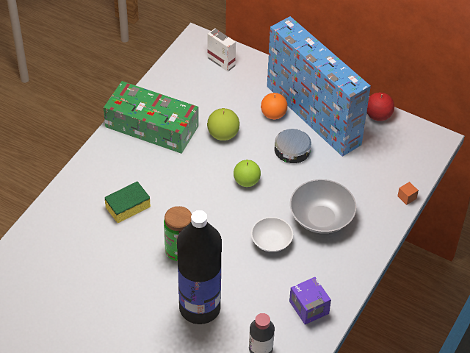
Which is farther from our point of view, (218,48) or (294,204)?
(218,48)

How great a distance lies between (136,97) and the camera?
277.1 cm

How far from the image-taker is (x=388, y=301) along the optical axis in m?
3.409

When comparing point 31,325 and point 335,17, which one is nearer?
point 31,325

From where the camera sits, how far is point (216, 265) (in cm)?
232.3

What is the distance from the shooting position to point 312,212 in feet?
8.686

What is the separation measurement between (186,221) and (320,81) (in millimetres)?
474

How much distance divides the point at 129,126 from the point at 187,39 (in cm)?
35.7

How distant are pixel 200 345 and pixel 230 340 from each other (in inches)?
2.44

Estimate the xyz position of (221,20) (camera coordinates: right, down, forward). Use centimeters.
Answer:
(-4.8, -54.8, 414.7)

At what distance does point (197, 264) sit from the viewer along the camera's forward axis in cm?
229.3

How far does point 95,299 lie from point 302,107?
0.696 meters

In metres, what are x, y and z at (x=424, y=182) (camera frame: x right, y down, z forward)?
(0.436, 0.013, 2.715)

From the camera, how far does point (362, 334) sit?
10.940ft

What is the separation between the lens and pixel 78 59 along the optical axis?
4.014 metres

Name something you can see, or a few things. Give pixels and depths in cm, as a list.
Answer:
- box (221, 50): 289.2 cm

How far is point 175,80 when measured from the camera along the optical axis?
2.907 metres

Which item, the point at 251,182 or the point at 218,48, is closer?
the point at 251,182
